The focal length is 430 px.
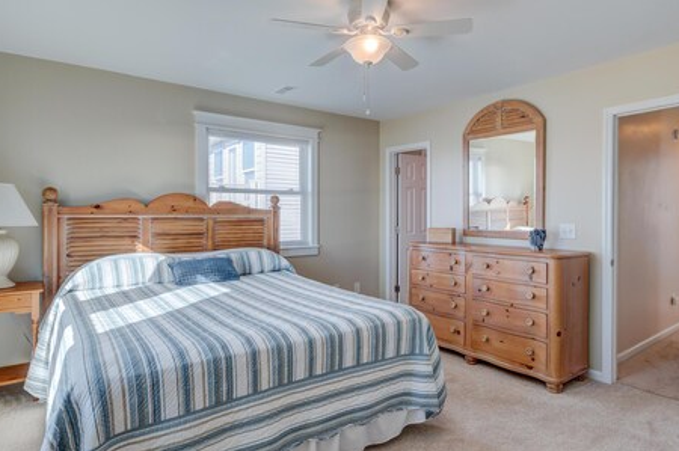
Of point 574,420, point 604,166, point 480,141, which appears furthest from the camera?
point 480,141

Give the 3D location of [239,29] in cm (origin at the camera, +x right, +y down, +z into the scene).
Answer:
(-66, -129, 282)

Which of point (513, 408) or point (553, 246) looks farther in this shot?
point (553, 246)

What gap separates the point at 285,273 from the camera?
12.7ft

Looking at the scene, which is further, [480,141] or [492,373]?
[480,141]

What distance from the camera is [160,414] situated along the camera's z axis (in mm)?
1705

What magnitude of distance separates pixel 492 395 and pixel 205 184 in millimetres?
3154

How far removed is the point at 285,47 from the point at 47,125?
6.78ft

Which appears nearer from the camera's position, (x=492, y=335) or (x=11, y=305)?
(x=11, y=305)

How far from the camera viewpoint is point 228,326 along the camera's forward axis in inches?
87.7

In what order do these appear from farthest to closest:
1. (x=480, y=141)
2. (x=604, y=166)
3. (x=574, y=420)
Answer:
1. (x=480, y=141)
2. (x=604, y=166)
3. (x=574, y=420)

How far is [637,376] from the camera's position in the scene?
3.41 m

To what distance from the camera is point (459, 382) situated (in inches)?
131

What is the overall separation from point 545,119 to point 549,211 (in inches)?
32.2

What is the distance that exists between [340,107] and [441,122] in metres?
1.15

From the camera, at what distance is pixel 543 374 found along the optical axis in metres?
3.17

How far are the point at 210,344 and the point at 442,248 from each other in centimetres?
261

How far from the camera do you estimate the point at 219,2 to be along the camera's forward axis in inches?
96.7

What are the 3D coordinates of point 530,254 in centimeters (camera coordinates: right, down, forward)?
(150, 22, 328)

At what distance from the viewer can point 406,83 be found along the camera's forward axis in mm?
3888

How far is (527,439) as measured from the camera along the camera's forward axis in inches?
96.5

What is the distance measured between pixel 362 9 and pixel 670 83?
236cm

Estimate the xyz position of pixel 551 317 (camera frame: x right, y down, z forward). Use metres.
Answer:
(1.58, 0.68, 3.12)
